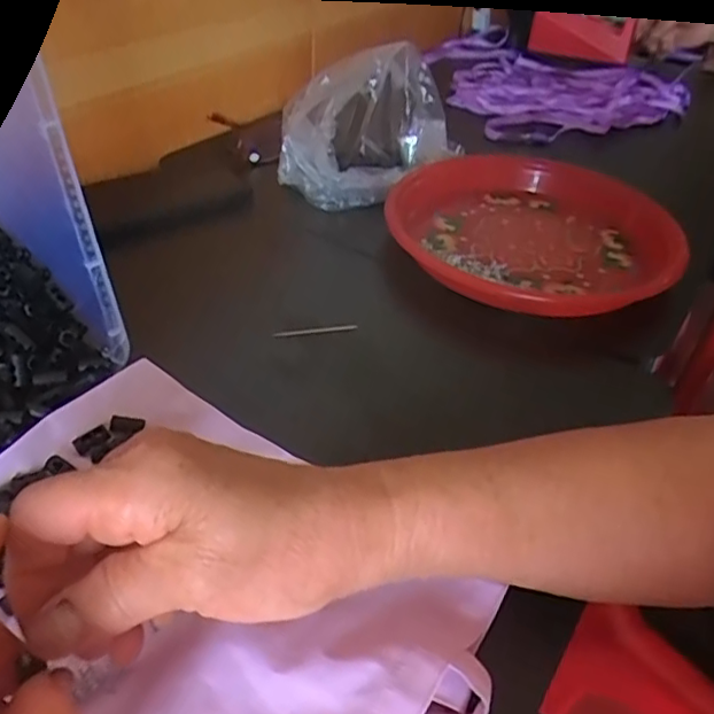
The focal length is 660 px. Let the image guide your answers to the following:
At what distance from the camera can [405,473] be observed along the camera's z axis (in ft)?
0.83

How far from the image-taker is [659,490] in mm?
273

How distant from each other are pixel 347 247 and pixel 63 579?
1.219 feet

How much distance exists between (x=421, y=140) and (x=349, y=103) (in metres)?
0.08

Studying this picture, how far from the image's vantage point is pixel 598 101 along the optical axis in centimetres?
76.0

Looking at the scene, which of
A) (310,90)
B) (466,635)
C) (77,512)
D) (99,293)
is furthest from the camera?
(310,90)

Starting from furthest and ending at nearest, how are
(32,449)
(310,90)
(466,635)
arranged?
1. (310,90)
2. (32,449)
3. (466,635)

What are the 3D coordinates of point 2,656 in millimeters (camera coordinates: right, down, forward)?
(-115, 97, 214)

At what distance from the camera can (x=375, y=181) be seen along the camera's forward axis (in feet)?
1.89

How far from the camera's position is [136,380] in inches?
15.00

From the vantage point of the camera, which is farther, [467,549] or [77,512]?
[467,549]

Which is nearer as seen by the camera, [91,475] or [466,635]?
[91,475]

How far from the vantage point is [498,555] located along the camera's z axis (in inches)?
10.12

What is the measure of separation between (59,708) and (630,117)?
2.671 ft

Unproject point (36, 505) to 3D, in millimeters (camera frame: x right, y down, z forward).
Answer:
(-103, 48, 211)

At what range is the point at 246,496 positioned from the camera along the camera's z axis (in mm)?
208

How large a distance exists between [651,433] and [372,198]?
0.35 m

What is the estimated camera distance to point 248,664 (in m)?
0.26

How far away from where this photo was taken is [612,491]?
0.27 m

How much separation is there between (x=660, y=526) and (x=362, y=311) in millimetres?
263

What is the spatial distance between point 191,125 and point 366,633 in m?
0.54

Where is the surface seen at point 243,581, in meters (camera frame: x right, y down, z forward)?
(-0.035, 0.070, 0.205)
